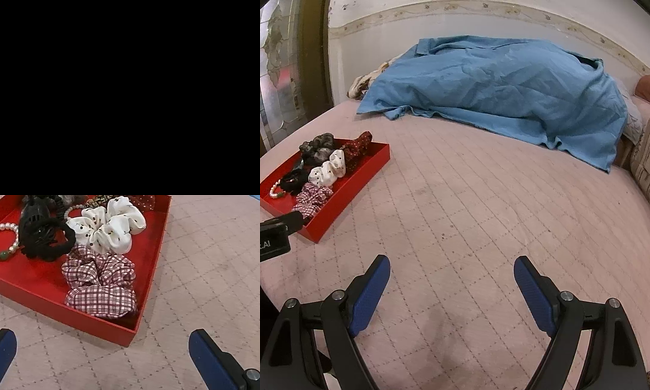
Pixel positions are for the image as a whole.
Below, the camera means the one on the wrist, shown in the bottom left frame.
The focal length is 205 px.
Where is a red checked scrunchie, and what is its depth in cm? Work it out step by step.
Position in the image: (100, 284)
Opposite edges: (62, 273), (134, 293)
Size in the image = sqrt((134 - 62)**2 + (293 - 273)**2) = 75 px
Physical size ~ 7.3 cm
Distance = focal length * physical size / size in the image = 205 * 7.3 / 75 = 20.0 cm
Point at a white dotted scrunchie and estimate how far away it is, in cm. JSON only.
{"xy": [108, 228], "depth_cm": 21.1}
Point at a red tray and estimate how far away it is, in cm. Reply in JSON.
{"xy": [38, 285], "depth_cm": 21.6}
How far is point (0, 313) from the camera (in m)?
0.194
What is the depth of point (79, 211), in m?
0.302
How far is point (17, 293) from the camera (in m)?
0.185
